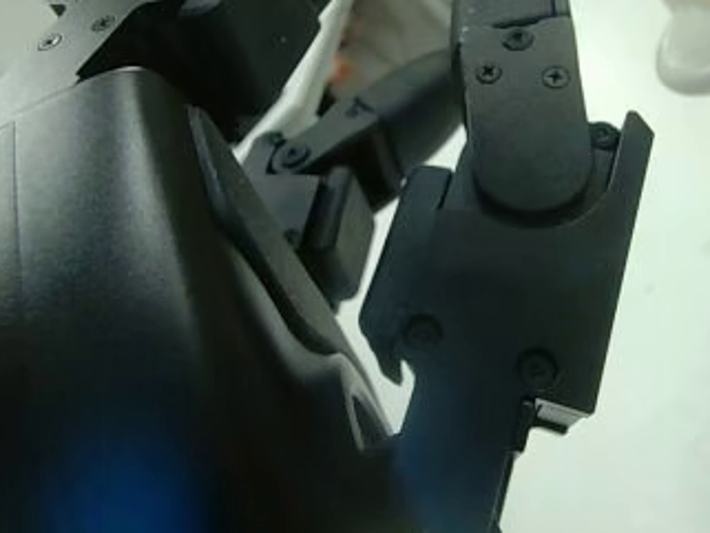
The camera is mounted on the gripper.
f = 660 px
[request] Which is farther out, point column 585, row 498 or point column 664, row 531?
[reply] point column 585, row 498
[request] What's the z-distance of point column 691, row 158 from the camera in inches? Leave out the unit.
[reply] 12.7
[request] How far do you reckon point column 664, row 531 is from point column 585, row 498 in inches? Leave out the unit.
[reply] 1.5
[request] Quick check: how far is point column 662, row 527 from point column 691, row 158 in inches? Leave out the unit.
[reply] 7.3
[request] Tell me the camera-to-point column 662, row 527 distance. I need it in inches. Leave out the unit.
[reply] 9.1
